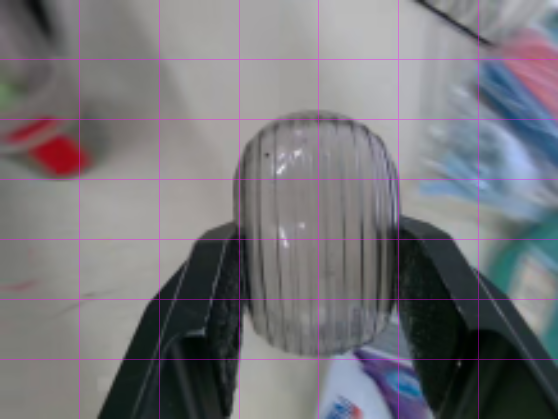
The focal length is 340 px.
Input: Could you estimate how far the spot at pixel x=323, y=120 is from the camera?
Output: 9.0 cm.
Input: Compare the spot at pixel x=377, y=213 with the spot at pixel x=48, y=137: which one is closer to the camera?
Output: The spot at pixel x=377, y=213.
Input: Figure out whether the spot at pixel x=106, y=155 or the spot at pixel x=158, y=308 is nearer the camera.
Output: The spot at pixel x=158, y=308.
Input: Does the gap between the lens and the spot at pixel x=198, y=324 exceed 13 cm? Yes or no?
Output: No.
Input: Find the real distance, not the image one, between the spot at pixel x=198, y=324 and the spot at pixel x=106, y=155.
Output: 17.8 cm.
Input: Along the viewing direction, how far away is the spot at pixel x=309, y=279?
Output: 8.4 cm.
